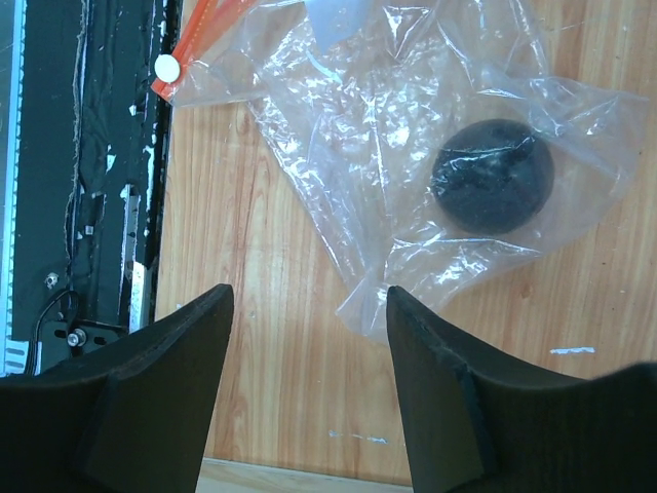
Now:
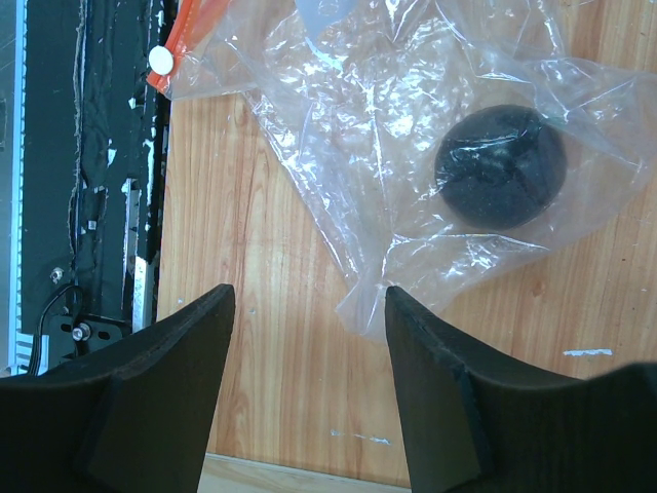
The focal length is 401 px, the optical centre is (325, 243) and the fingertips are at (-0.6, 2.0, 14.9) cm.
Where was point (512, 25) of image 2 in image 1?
[501, 45]
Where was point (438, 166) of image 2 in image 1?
[439, 175]
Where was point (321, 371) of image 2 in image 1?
[320, 373]
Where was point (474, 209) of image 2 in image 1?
[470, 215]
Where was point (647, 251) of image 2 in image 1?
[624, 255]
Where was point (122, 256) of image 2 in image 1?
[120, 261]
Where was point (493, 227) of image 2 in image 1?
[488, 232]
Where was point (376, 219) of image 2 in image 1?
[376, 224]
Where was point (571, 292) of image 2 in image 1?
[556, 294]
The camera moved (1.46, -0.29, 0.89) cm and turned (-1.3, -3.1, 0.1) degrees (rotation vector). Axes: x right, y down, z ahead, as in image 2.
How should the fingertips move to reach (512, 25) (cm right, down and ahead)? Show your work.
In image 1: (501, 45)
Lens distortion: small
Without the rotation = (501, 45) rotated by (1.3, 3.1, -0.1) degrees = (529, 28)
Shift in x = 529 - 512 = 17 px
Pixels from centre = 529 - 325 = 204 px
Depth = (focal length × move right - pixels from centre × move ahead) / shift = (401 × 1.46 - 204 × 0.89) / 17 = (585.46 - 181.56) / 17 = 403.9 / 17 = 23.8 cm
Right of the camera ≈ 11.2 cm
Down from the camera ≈ -13.2 cm
From the fingertips = (right, down, depth) - fingertips = (11.2, -13.2, 23.8) - (-0.6, 2.0, 14.9) = (11.8, -15.2, 8.9) cm
Is that point where the fingertips would close? no
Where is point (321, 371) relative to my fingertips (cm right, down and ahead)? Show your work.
In image 1: (320, 373)
Lens distortion: small
Without the rotation = (320, 373) rotated by (1.3, 3.1, -0.1) degrees = (342, 363)
Shift in x = 342 - 321 = 21 px
Pixels from centre = 342 - 325 = 17 px
Depth = (focal length × move right - pixels from centre × move ahead) / shift = (401 × 1.46 - 17 × 0.89) / 21 = (585.46 - 15.13) / 21 = 570.33 / 21 = 27.2 cm
Right of the camera = (x - centre x) × depth / focal length = (321 - 325) × 27.2 / 401 = -0.3 cm
Down from the camera = (y - centre y) × depth / focal length = (371 - 243) × 27.2 / 401 = 8.7 cm
From the fingertips = (right, down, depth) - fingertips = (-0.3, 8.7, 27.2) - (-0.6, 2.0, 14.9) = (0.3, 6.7, 12.3) cm
Is that point where the fingertips would close? no
